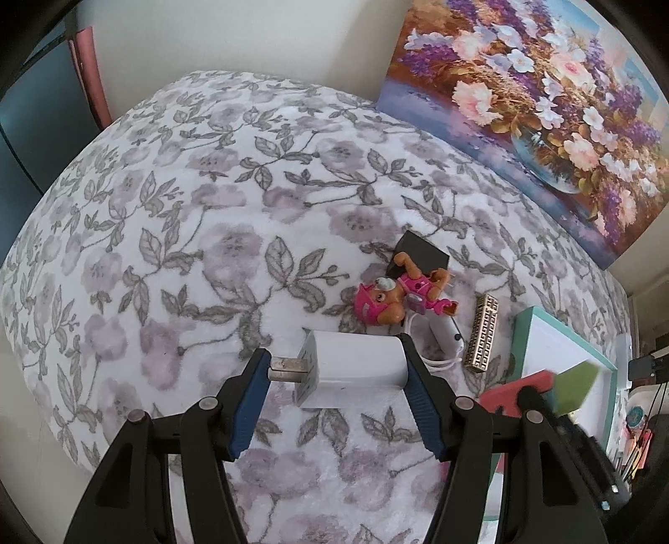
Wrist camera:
**Question:** Give me the range from the camera to the spot at column 442, row 395. [mm]
**Answer:** About 78 mm.

**Question:** Give me the depth of the spot at column 473, row 116. [mm]
**Answer:** About 299 mm.

**Question:** i need the depth for the spot at column 499, row 183
[mm]
**Answer:** About 339 mm.

**Question:** Is the spot at column 420, row 255 at less than 100 mm from the camera?
**Answer:** No.

**Question:** Identify the one closer to the camera: the spot at column 381, row 332 or the spot at column 308, row 164.
**Answer:** The spot at column 381, row 332.

**Question:** Estimate how far from the lens the spot at column 202, row 422 is. [mm]
**Answer:** About 62 mm.

